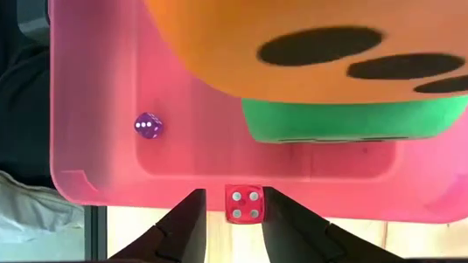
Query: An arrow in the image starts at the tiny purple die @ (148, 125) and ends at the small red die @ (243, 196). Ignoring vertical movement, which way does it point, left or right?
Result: right
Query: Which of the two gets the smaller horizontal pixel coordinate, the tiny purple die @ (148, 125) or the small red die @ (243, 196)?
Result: the tiny purple die
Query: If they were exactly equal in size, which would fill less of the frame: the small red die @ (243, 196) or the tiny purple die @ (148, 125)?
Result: the tiny purple die
